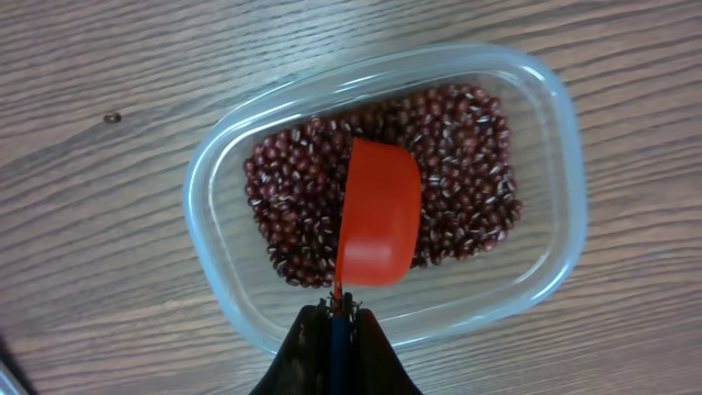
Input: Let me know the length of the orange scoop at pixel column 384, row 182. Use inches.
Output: 2.4
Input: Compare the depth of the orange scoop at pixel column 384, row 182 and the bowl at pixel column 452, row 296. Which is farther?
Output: bowl
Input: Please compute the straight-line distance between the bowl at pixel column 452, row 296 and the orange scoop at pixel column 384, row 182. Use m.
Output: 0.130
